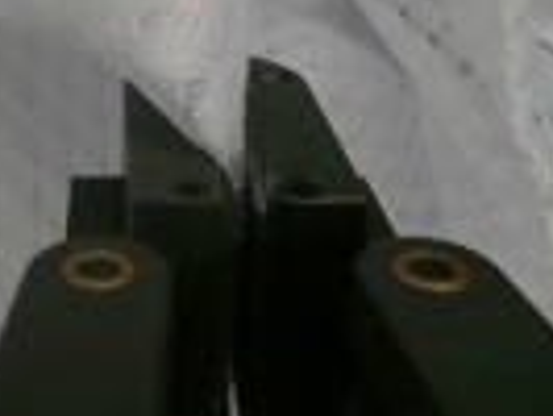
**Report the depth value at the spot at pixel x=496, y=376.**
Approx. 6.6 cm

**I'd like the distance from the camera to the spot at pixel x=189, y=297.**
Approx. 8.4 cm

**How far does the spot at pixel x=355, y=205 sit from the spot at pixel x=264, y=122?**
Approx. 1.9 cm

**Report the point-to-point distance between the spot at pixel x=496, y=376 and the spot at pixel x=409, y=255.**
Approx. 1.6 cm

**Depth estimate for the spot at pixel x=264, y=122, please.**
Approx. 9.8 cm

**What distance is there between the spot at pixel x=126, y=326 and the spot at pixel x=189, y=297?**
Approx. 1.6 cm

